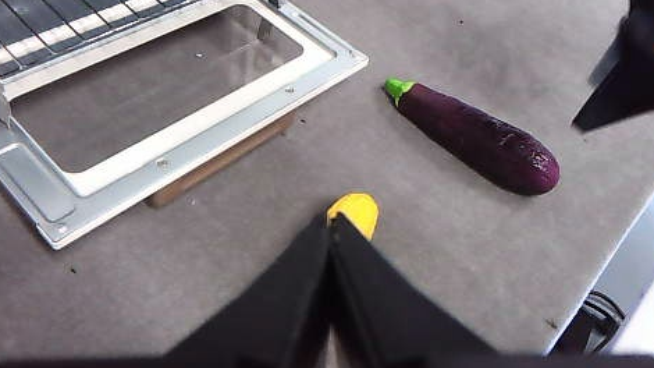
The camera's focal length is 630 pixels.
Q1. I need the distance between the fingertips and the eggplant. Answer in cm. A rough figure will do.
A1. 42 centimetres

